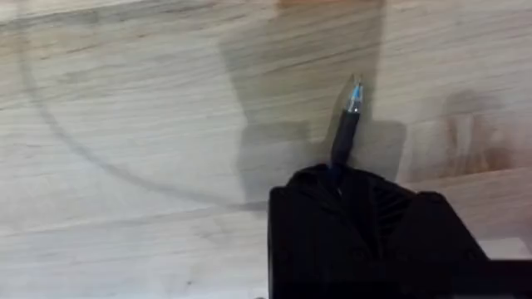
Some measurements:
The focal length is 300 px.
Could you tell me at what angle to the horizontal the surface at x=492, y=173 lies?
0°

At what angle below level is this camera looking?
63°

